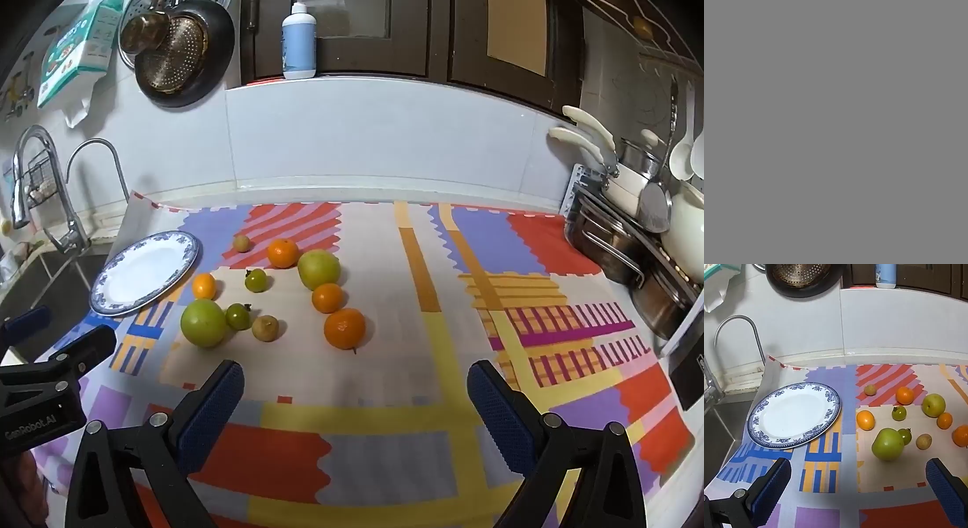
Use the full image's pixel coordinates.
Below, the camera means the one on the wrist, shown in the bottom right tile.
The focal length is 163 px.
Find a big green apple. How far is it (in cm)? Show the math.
Pixel: (887, 444)
Edge pixels: (881, 460), (896, 430)
Apparent size = √((896 − 881)² + (460 − 430)²) = 34 px
Real size ≈ 5.0 cm
Depth = focal length × real size ÷ apparent size = 163 × 5.0 ÷ 34 = 24.0 cm
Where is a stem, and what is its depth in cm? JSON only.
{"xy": [966, 447], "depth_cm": 25.7}
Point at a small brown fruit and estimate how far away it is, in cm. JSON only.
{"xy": [923, 441], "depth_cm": 25.2}
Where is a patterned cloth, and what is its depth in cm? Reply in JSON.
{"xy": [818, 527], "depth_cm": 17.3}
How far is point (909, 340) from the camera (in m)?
0.457
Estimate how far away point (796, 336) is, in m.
0.440
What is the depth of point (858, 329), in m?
0.436
